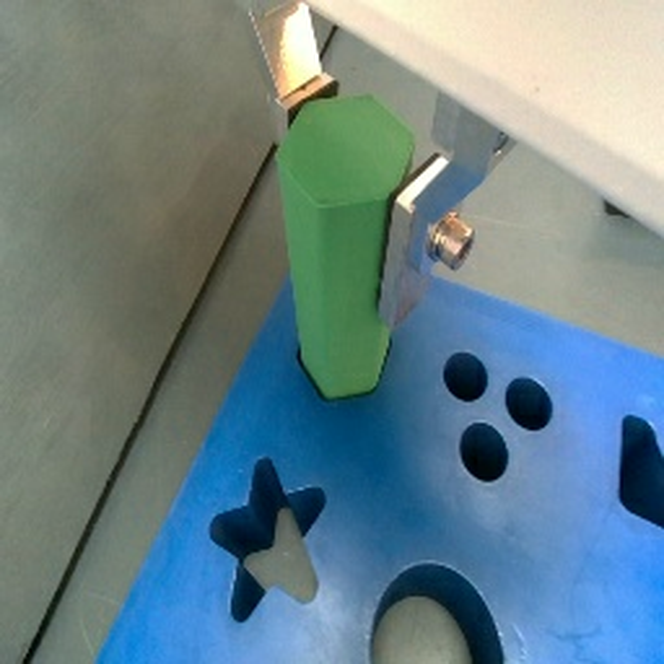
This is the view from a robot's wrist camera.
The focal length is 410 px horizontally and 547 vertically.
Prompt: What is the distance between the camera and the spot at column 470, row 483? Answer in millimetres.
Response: About 156 mm.

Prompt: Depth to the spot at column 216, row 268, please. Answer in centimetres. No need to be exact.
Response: Around 29 cm.

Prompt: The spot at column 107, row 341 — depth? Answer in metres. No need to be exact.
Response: Somewhere near 0.23 m.

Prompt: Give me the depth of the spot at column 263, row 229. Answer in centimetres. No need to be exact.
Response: Estimated at 30 cm.

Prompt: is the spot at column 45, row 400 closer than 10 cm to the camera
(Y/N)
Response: N

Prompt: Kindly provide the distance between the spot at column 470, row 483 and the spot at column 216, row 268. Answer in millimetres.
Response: That's roughly 205 mm.

